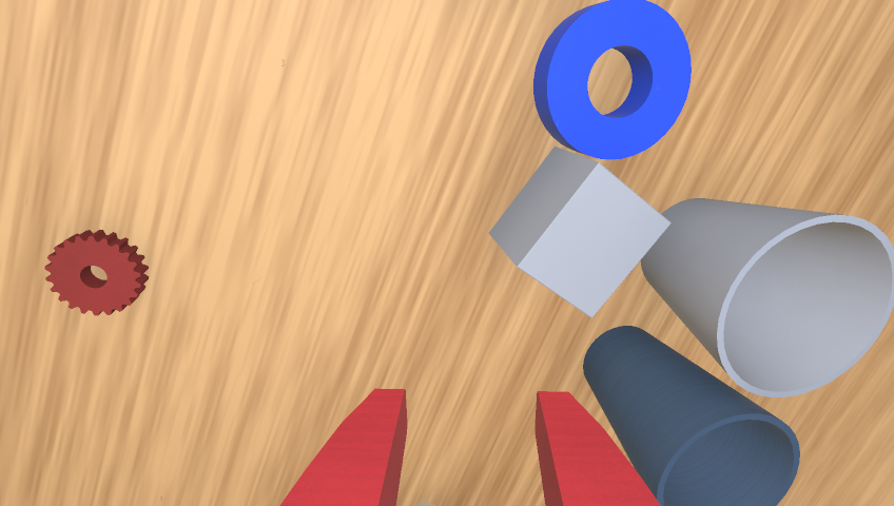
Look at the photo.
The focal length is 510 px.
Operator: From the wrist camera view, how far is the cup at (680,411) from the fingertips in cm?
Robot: Roughly 12.7 cm.
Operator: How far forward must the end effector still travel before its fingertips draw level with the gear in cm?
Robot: Approx. 8.9 cm.
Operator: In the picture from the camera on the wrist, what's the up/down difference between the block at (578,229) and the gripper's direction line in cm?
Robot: Nudge it 2.0 cm up.
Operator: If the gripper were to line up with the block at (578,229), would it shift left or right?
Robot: Right, that's it.
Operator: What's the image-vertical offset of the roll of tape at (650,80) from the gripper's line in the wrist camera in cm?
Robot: Looks like 7.8 cm up.
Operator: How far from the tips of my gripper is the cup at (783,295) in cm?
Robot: That's about 20.9 cm.
